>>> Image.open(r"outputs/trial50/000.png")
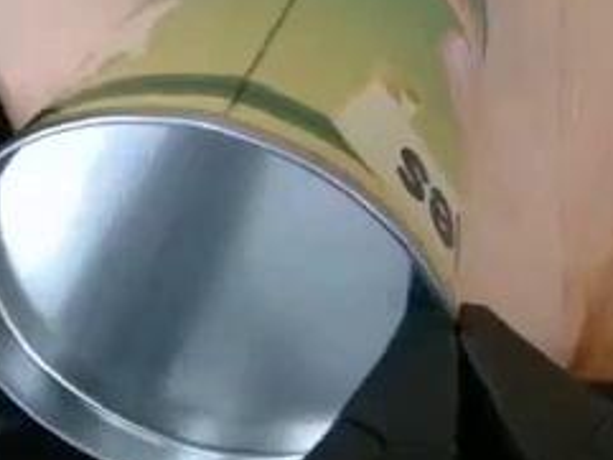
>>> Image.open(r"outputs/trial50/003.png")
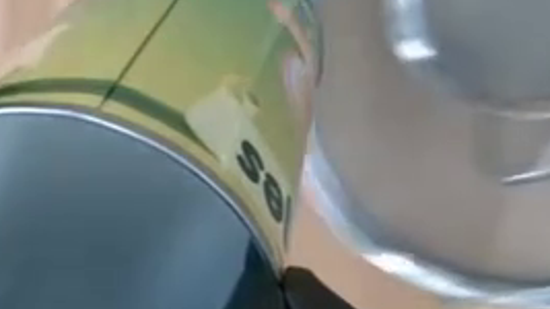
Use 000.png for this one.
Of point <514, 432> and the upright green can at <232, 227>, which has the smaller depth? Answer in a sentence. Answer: Between point <514, 432> and the upright green can at <232, 227>, the one more in the foreground is point <514, 432>.
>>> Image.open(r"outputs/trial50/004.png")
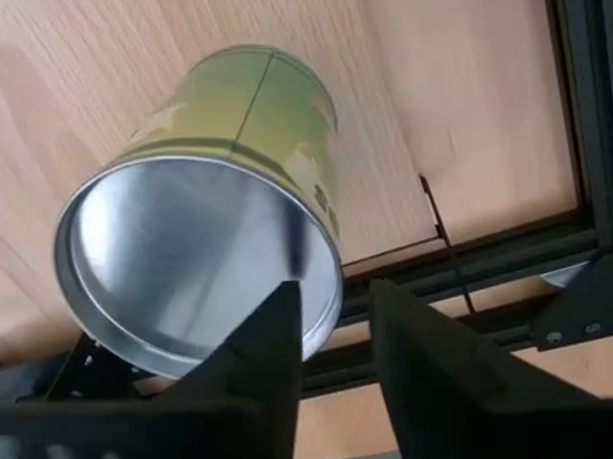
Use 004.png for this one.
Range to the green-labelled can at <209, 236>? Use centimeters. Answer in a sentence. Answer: In camera coordinates, the green-labelled can at <209, 236> has a depth of 12.0 centimetres.
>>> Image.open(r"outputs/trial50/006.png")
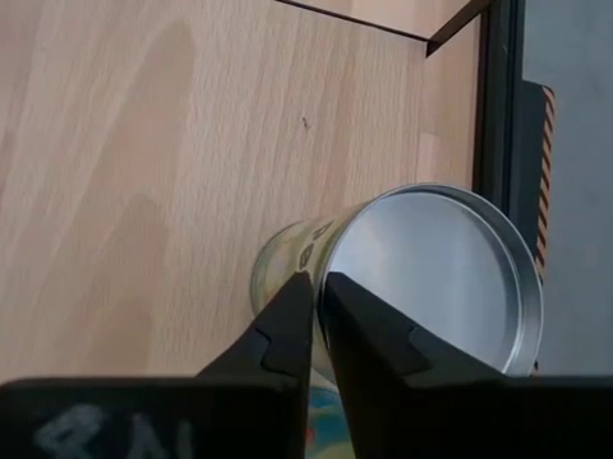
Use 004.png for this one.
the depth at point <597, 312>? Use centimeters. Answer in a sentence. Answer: Point <597, 312> has a depth from the camera of 25.5 centimetres.
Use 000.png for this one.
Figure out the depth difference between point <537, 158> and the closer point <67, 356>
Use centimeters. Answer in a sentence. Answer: The camera's distance to point <537, 158> is greater than its distance to point <67, 356> by 6.6 centimetres.
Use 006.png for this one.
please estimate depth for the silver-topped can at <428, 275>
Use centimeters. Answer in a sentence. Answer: From where the picture was taken, the silver-topped can at <428, 275> is about 12.4 centimetres away.
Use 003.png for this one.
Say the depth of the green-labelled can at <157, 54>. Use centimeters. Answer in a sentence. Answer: The estimated depth of the green-labelled can at <157, 54> from the camera is 10.4 centimetres.
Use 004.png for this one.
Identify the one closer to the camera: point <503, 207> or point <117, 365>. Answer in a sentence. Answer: Of point <503, 207> and point <117, 365>, nearest the camera position is point <503, 207>.
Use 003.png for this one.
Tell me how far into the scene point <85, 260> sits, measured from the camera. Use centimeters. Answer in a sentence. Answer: From where the picture was taken, point <85, 260> is about 12.4 centimetres away.
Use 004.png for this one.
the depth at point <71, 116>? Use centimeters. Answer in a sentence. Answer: From the lens, point <71, 116> is about 18.6 centimetres away.
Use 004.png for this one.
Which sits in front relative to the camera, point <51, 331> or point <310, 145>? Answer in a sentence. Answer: Between point <51, 331> and point <310, 145>, the one that comes first in depth is point <310, 145>.
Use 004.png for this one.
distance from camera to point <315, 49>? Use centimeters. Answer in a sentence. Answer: The estimated depth of point <315, 49> from the camera is 16.9 centimetres.
